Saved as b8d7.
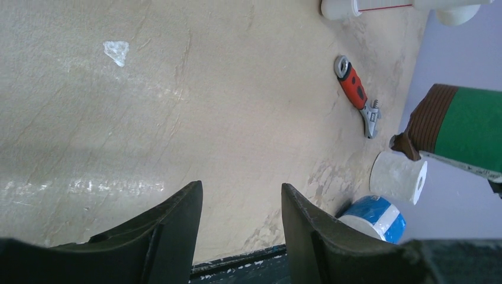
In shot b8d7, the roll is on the right.
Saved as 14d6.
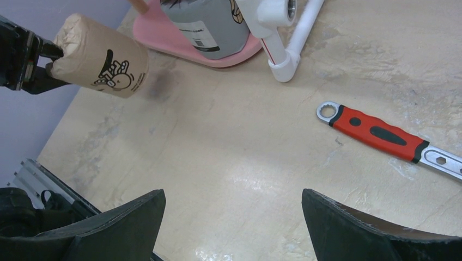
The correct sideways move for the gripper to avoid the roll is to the right.
